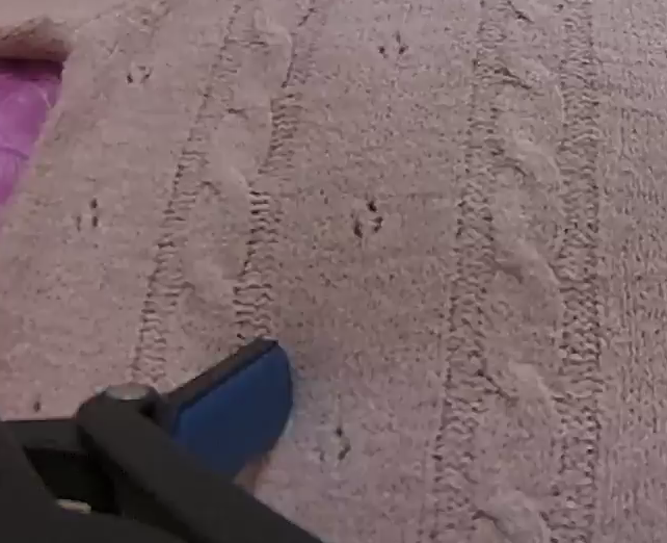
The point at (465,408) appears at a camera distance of five inches.
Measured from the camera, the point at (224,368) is five inches away.
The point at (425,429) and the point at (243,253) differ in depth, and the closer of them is the point at (425,429).
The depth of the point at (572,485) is five inches.
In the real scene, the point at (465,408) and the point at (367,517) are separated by one inch, point to point.
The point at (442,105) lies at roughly seven inches from the camera.
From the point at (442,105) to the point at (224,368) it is three inches.
